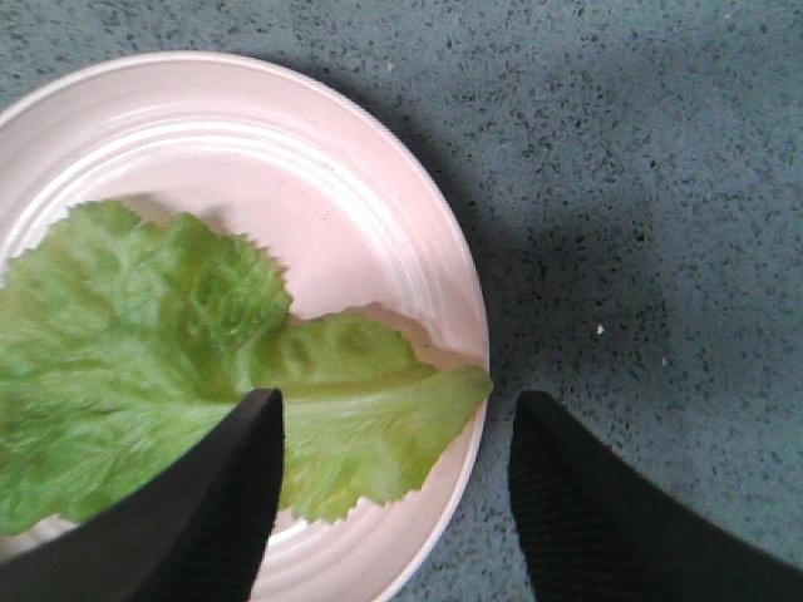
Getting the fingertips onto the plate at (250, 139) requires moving 0.05 metres to the left, 0.04 metres up and 0.12 metres forward.
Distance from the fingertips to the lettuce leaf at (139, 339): 0.12 metres.
